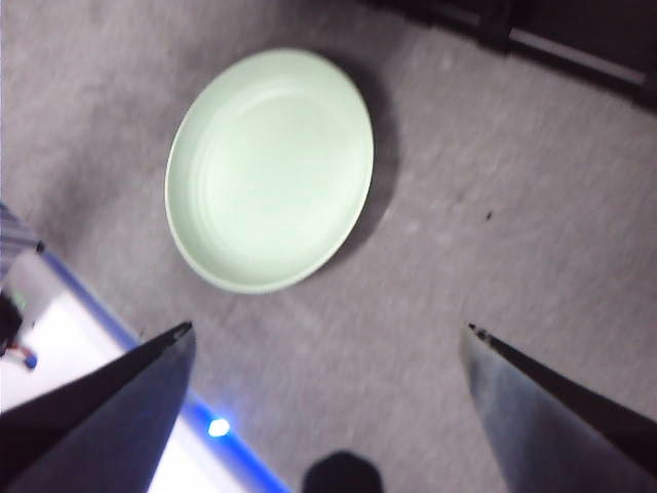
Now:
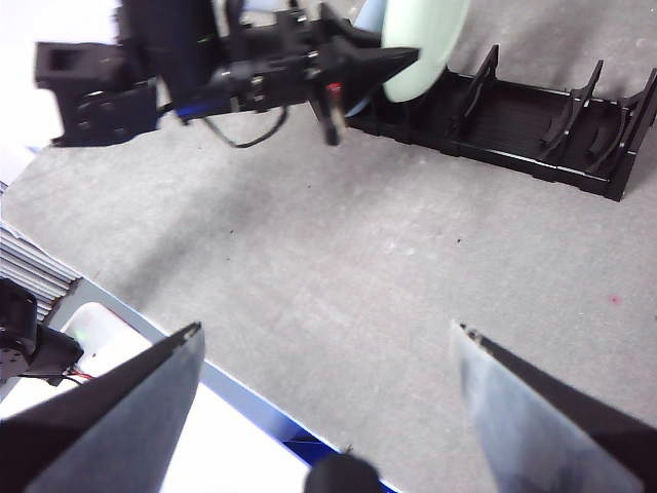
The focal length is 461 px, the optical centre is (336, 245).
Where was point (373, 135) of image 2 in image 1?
[371, 11]
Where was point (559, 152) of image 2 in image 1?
out of view
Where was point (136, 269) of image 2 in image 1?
[66, 215]
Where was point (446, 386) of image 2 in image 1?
[445, 447]
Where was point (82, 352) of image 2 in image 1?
[21, 319]
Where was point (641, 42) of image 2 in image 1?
out of view
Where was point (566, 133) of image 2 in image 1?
out of view
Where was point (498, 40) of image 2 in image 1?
out of view
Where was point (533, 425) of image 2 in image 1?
on the gripper
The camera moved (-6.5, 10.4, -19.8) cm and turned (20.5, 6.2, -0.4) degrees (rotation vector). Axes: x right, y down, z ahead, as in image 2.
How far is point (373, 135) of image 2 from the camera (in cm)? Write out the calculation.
Match in image 1: (371, 11)
Lens distortion: small
Corrected for the turn = (371, 11) rotated by (-20.5, -6.2, 0.4) degrees = (320, 194)
Disparity in y = 194 - 135 = 59 px
Pixels from centre = 194 - 245 = -51 px
Depth = (focal length × move down - pixels from centre × move ahead) / disparity = (461 × 10.4 - (-51) × (-19.8)) / 59 = (4794.4 - 1009.8) / 59 = 3784.6 / 59 = 64.1 cm
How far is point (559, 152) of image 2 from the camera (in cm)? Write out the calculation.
Match in image 1: out of view, so can't triangulate
Estimated depth ≈ 50.6 cm
